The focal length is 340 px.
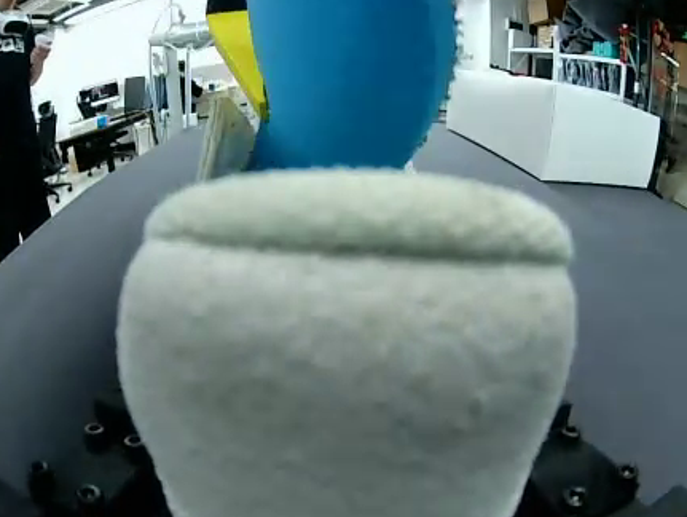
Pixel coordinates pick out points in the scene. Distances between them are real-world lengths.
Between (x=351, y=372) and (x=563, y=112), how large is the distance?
1.571 feet

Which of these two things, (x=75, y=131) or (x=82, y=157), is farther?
(x=82, y=157)

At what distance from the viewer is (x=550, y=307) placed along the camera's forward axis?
3.9 centimetres

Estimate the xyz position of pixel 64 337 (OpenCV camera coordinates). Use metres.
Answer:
(-0.179, 0.053, 0.156)

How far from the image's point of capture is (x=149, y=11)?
3154 millimetres

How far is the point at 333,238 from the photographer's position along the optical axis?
0.136ft

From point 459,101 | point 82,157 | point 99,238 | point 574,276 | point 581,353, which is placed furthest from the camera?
point 82,157

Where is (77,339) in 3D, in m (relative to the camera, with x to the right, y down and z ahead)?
(-0.166, 0.052, 0.156)

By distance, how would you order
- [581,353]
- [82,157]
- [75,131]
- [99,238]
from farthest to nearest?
[82,157] > [75,131] > [99,238] > [581,353]

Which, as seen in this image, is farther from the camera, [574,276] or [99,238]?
[99,238]

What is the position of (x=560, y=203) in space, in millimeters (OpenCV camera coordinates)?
(264, -65, 343)

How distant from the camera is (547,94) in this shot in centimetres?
35.1

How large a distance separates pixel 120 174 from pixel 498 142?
2.116 ft

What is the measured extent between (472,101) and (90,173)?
4.683 meters

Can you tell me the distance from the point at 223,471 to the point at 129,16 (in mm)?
5550

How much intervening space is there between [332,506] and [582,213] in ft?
1.345

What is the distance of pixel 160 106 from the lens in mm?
1738

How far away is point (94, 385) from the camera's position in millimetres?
131

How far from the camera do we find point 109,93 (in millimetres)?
3562

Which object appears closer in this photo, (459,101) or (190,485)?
(190,485)

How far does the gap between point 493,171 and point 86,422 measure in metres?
0.512

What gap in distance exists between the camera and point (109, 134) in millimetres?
1414

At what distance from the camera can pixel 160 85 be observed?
1636mm
